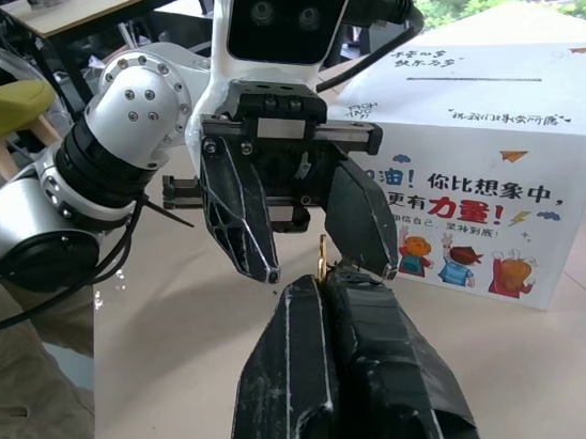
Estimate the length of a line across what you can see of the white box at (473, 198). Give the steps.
Physical size ≈ 18.2 cm
Opposite edges: (473, 46), (473, 292)
Size in the image = 292 - 46 = 246 px
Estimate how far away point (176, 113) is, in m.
0.245
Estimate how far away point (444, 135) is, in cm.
25.0
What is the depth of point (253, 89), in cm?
16.8
